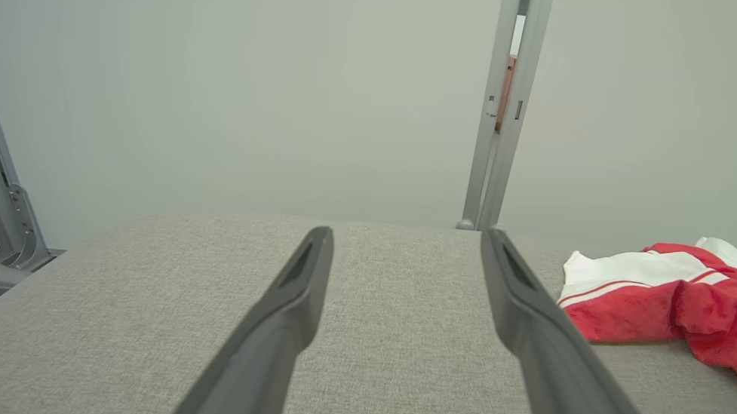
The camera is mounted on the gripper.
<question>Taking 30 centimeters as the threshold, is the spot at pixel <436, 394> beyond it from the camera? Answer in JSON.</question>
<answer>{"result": false}</answer>
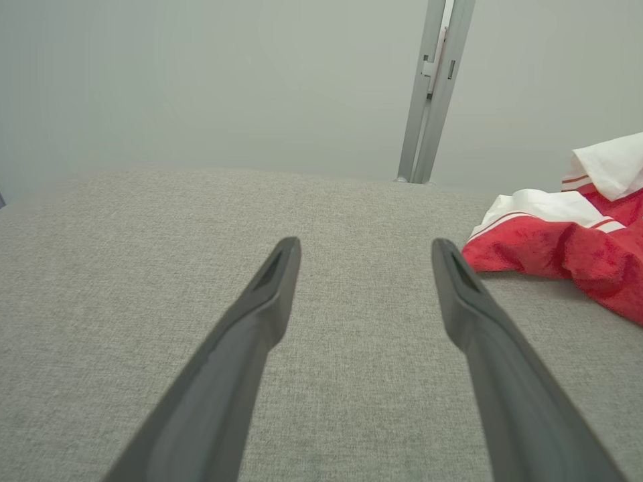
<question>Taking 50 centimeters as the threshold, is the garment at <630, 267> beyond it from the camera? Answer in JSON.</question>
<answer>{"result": false}</answer>
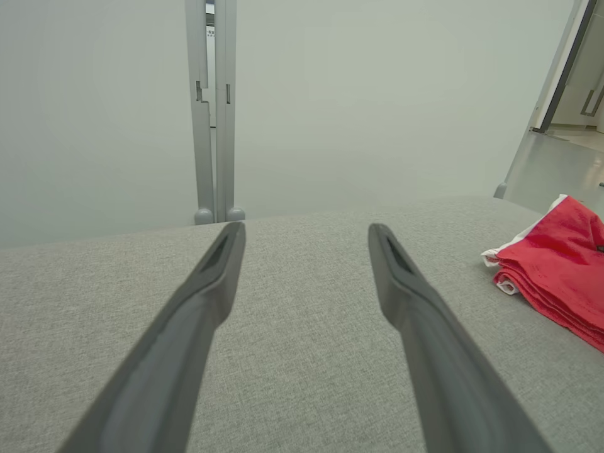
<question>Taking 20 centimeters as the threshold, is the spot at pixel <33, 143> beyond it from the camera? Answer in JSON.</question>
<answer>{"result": true}</answer>
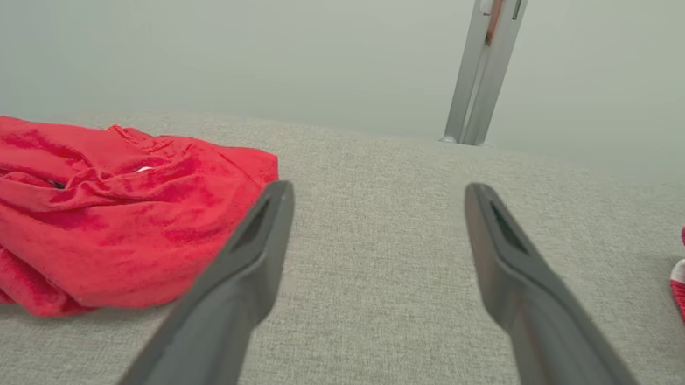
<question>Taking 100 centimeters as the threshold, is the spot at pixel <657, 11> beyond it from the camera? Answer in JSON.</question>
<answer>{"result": false}</answer>
